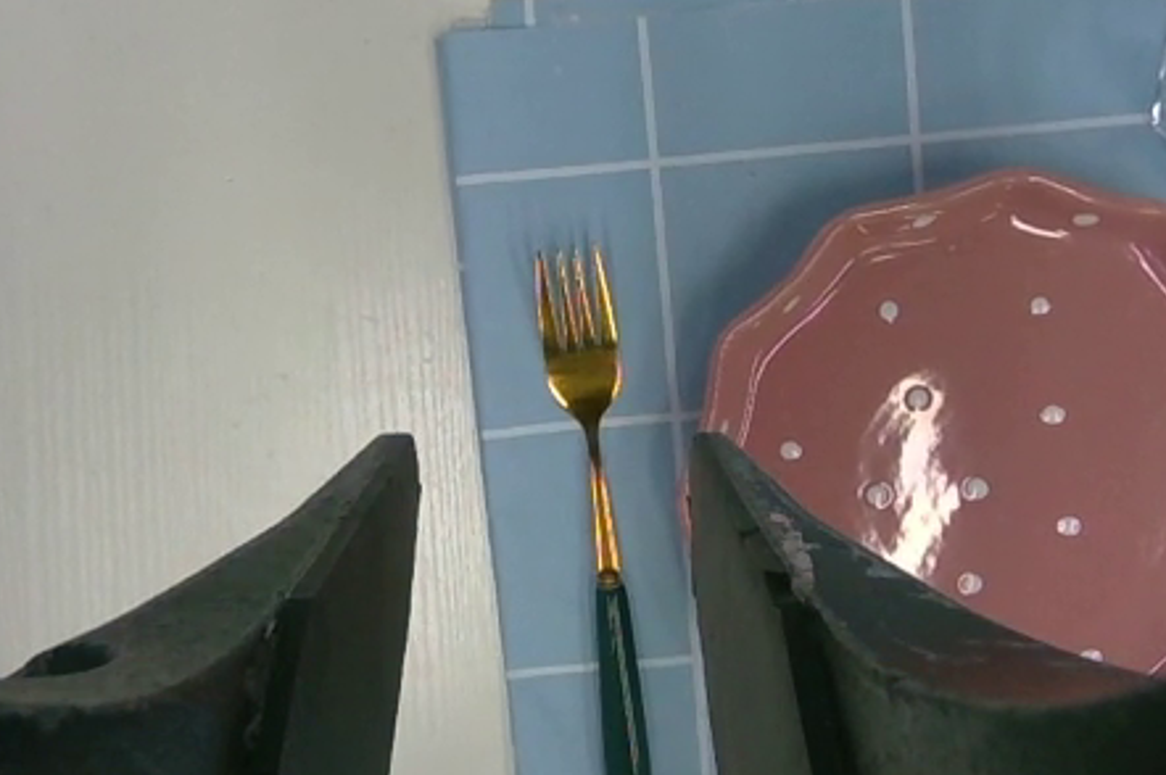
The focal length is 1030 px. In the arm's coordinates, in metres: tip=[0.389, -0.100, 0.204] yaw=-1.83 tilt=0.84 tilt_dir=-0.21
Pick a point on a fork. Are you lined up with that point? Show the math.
Fork: at (576, 317)
Where the gripper would land, going straight down: (583, 361)
Offset right in the image ≈ -0.003 m
Offset up in the image ≈ 0.014 m
Image right, in the arm's axes = (cos(yaw), sin(yaw)) = (cos(-1.83), sin(-1.83)) = (-0.256, -0.967)
Image up, in the arm's axes = (-sin(yaw), cos(yaw)) = (0.967, -0.256)
Move = offset right · image right + offset up · image up = -0.003 · (-0.256, -0.967) + 0.014 · (0.967, -0.256) = (0.014, -0.001) m
Target = tip + move = (0.389, -0.100) + (0.014, -0.001) = (0.403, -0.101) m
Distance to move = √(0.014² + (-0.001)²) = 0.014 m
Lined up (within 0.02 m)? 0.014 < 0.02, so yes
